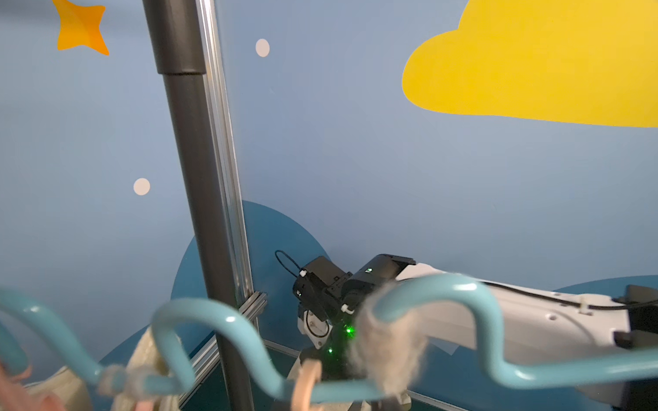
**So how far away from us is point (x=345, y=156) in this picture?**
Maybe 0.475 m.

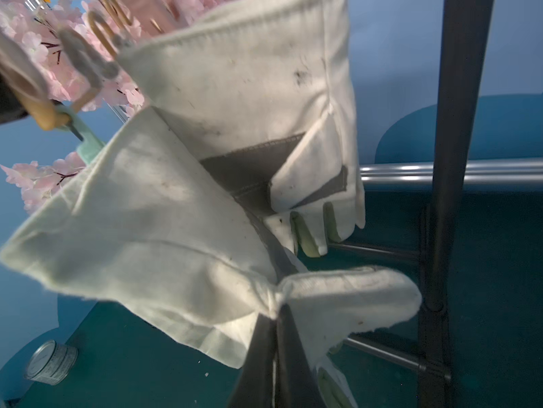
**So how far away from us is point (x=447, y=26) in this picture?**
Maybe 0.126 m.

